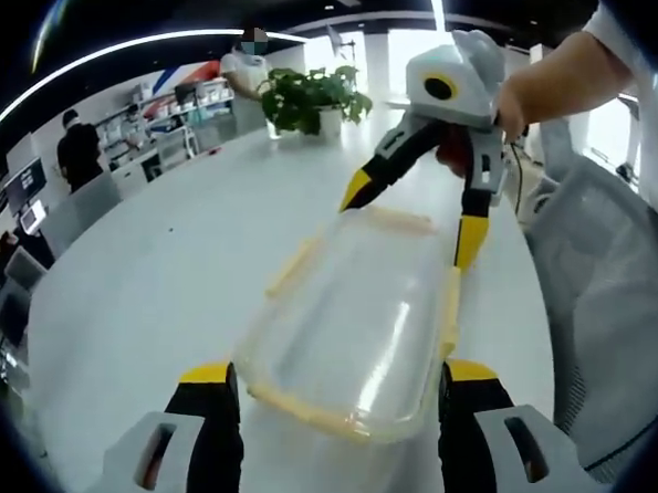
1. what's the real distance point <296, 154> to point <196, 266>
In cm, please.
47.8
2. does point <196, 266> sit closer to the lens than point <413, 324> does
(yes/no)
no
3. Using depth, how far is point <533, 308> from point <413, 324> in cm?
15.4
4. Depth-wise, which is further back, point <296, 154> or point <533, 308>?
point <296, 154>
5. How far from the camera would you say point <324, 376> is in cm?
15.3
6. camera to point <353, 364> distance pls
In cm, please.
16.0
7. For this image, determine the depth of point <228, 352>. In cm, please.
18.4
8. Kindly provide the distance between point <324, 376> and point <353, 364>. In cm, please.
2.4
